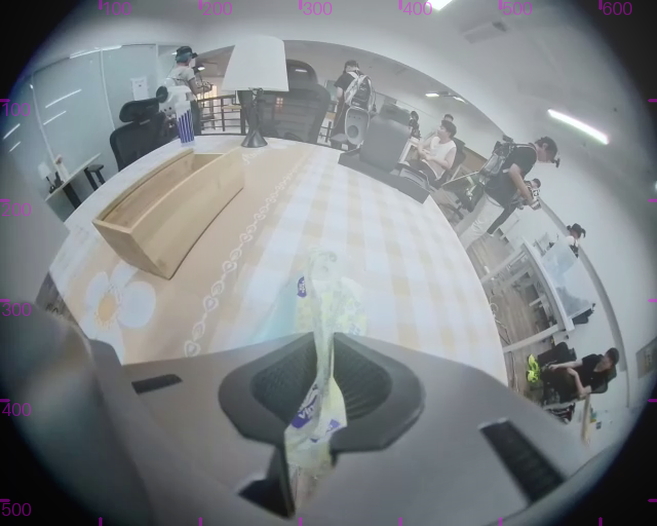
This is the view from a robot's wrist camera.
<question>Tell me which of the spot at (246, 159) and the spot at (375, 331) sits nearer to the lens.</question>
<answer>spot at (375, 331)</answer>
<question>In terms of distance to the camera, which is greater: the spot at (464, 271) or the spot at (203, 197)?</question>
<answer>spot at (464, 271)</answer>
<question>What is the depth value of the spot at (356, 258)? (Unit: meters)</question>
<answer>0.224</answer>
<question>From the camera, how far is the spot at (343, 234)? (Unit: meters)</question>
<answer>0.249</answer>
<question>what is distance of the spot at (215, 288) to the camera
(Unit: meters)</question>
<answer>0.153</answer>
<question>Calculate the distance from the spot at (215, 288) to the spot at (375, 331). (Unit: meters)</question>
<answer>0.188</answer>
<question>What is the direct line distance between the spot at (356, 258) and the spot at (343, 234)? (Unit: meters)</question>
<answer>0.049</answer>
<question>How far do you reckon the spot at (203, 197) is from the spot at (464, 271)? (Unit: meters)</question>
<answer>0.484</answer>
